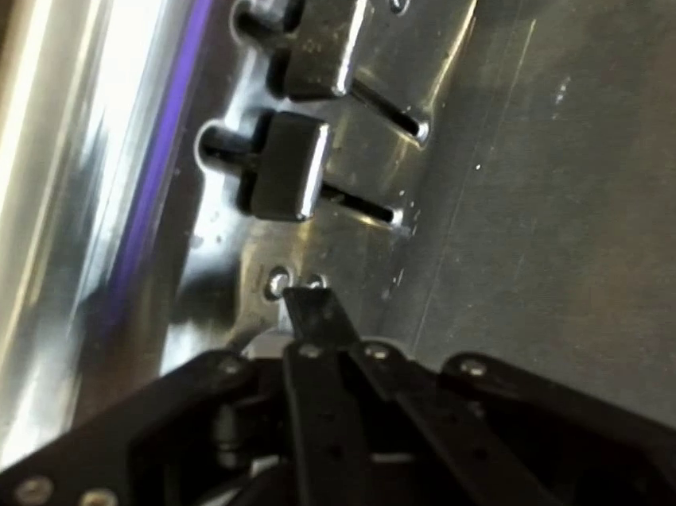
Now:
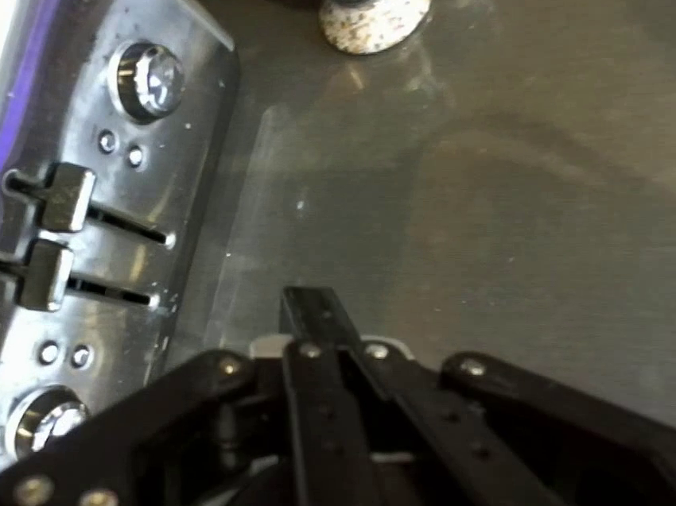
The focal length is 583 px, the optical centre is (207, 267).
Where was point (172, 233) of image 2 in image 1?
[425, 120]
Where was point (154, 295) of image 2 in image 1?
[398, 209]
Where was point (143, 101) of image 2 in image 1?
out of view
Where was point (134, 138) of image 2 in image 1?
out of view
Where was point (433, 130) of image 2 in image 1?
out of view
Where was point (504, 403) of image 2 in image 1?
on the gripper
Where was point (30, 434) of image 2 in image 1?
hidden
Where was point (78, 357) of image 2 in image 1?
hidden
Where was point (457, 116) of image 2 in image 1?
out of view
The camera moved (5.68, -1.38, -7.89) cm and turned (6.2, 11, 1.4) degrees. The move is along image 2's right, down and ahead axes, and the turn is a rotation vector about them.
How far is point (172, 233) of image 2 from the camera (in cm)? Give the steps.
In image 1: (425, 120)
Lens distortion: small
Without the rotation = (425, 120) rotated by (-6.2, -11, -1.4) degrees = (299, 188)
Parallax in x = 299 - 172 = 127 px
Pixels from centre = 299 - 207 = 92 px
Depth = (focal length * move right - pixels from centre * move ahead) / parallax = (583 * 5.68 - 92 * (-7.89)) / 127 = (3311.44 - (-725.88)) / 127 = 4037.32 / 127 = 31.8 cm
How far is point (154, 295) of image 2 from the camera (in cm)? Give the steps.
In image 1: (398, 209)
Lens distortion: small
Without the rotation = (398, 209) rotated by (-6.2, -11, -1.4) degrees = (279, 270)
Parallax in x = 279 - 154 = 125 px
Pixels from centre = 279 - 207 = 72 px
Depth = (focal length * move right - pixels from centre * move ahead) / parallax = (583 * 5.68 - 72 * (-7.89)) / 125 = (3311.44 - (-568.08)) / 125 = 3879.52 / 125 = 31.0 cm
